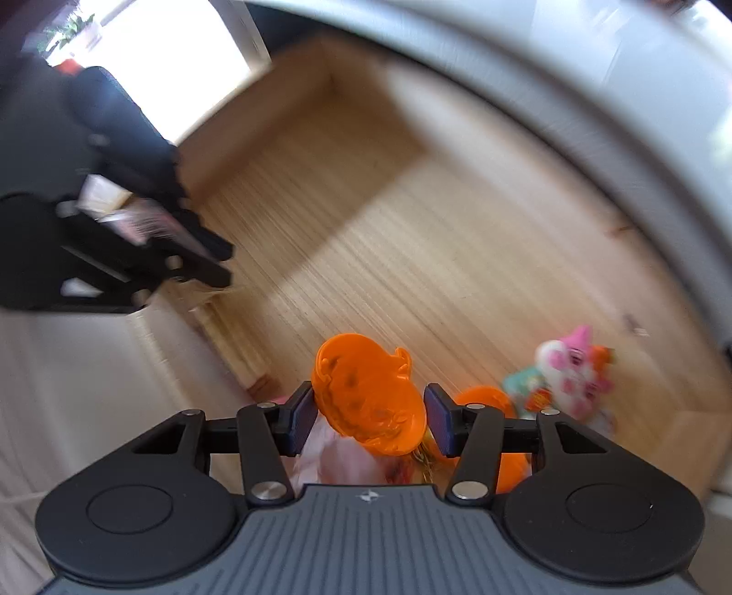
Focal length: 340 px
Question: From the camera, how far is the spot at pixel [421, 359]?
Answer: 0.218 m

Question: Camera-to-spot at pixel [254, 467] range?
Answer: 0.066 m

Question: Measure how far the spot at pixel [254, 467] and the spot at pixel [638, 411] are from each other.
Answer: 0.246 m

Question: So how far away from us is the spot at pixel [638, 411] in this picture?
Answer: 0.181 m

